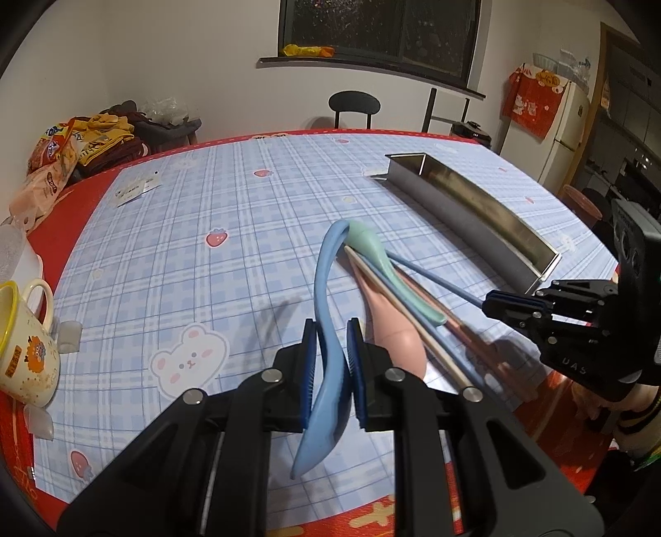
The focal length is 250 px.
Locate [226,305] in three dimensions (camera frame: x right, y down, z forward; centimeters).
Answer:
(-8.8, 3.4, 20.1)

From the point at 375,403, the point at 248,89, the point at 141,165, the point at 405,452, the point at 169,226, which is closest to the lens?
the point at 405,452

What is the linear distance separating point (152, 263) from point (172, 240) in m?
0.039

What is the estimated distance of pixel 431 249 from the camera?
27.6 cm

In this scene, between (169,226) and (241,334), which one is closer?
(241,334)

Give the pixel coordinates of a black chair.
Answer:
[353,105]

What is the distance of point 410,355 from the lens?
16.8 cm

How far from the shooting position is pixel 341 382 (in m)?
0.089

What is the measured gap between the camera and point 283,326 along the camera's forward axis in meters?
0.194

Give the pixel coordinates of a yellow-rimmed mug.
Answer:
[20, 355]

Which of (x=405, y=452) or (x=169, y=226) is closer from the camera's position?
(x=405, y=452)

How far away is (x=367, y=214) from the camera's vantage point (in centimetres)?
31.2

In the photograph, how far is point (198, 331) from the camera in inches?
7.12

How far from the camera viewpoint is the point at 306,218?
0.295m

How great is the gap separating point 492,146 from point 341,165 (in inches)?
83.26

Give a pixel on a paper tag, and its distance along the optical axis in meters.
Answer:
(137, 190), 0.319 meters

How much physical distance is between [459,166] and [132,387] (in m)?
0.655

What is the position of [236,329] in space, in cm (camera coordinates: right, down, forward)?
(-7.4, 5.1, 18.7)

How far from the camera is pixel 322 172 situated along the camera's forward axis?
38.9 centimetres

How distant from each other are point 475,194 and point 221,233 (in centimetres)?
35.9

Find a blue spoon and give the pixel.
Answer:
[333,371]
